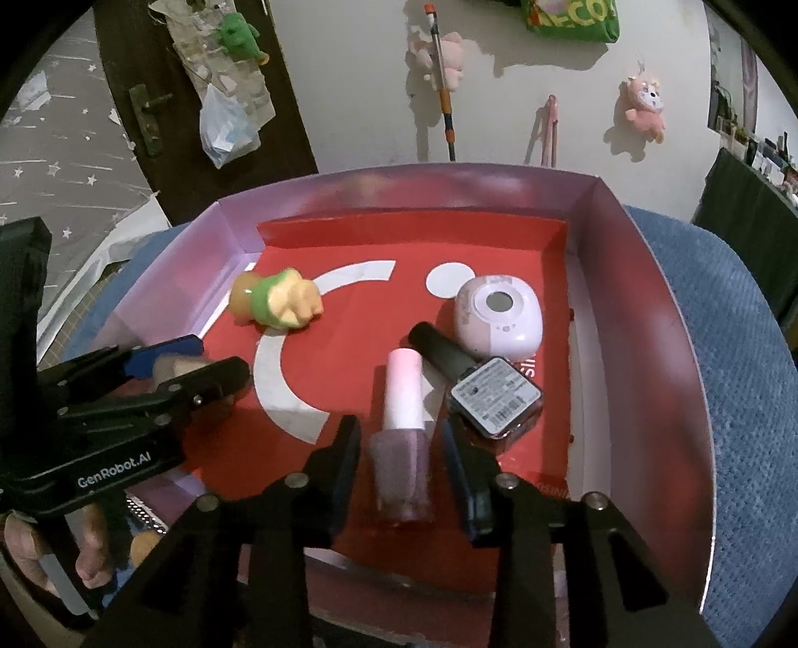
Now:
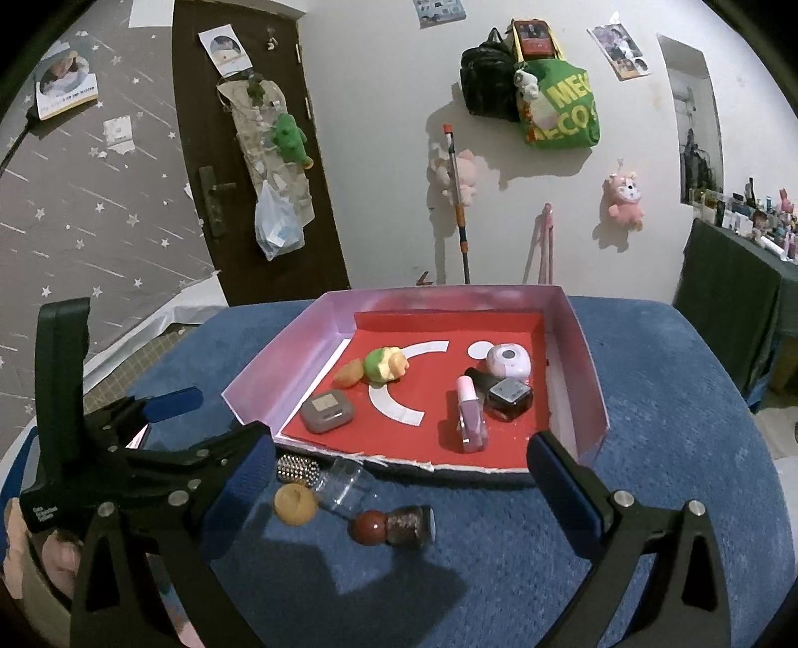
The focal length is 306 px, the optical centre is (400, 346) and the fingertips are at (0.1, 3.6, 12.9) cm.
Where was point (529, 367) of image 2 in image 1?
[539, 330]
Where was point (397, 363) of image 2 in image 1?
[301, 300]
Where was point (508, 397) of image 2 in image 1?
[491, 417]
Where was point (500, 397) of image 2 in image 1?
[473, 416]
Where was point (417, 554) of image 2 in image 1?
out of view
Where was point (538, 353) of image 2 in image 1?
[555, 292]
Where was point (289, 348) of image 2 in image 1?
[172, 280]
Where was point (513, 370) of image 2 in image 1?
[507, 338]
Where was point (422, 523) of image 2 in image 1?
out of view
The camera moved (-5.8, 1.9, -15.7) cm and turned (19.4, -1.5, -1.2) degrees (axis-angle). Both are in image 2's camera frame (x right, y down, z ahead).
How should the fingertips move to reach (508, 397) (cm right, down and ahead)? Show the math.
In image 1: (491, 417)
Lens distortion: small
With the camera's turn undone = (491, 417) rotated by (-19.4, 1.5, 1.2) degrees = (512, 544)
Parallax in y = 544 - 397 = 147 px
Pixels from centre = 544 - 346 = 198 px
Depth = (focal length * move down - pixels from centre * move ahead) / parallax = (306 * 1.9 - 198 * (-15.7)) / 147 = (581.4 - (-3108.6)) / 147 = 3690 / 147 = 25.1 cm
Right of the camera ~ 9.4 cm
Down from the camera ~ 4.4 cm
From the fingertips = (right, down, depth) - fingertips = (9.4, 4.4, 25.1) - (0.1, 3.6, 12.9) = (9.3, 0.8, 12.2) cm
Would closing now pinch that exact spot? no
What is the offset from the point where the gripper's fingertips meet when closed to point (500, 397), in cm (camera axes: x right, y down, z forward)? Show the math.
In image 1: (473, 416)
Lens distortion: small
With the camera's turn undone = (473, 416) rotated by (-19.4, 1.5, 1.2) degrees = (491, 542)
Parallax in y = 542 - 397 = 145 px
Pixels from centre = 542 - 346 = 196 px
Depth = (focal length * move down - pixels from centre * move ahead) / parallax = (306 * 1.9 - 196 * (-15.7)) / 145 = (581.4 - (-3077.2)) / 145 = 3658.6 / 145 = 25.2 cm
Right of the camera ~ 8.7 cm
Down from the camera ~ 4.4 cm
From the fingertips = (right, down, depth) - fingertips = (8.7, 4.4, 25.2) - (0.1, 3.6, 12.9) = (8.6, 0.8, 12.3) cm
Would closing now pinch that exact spot? no
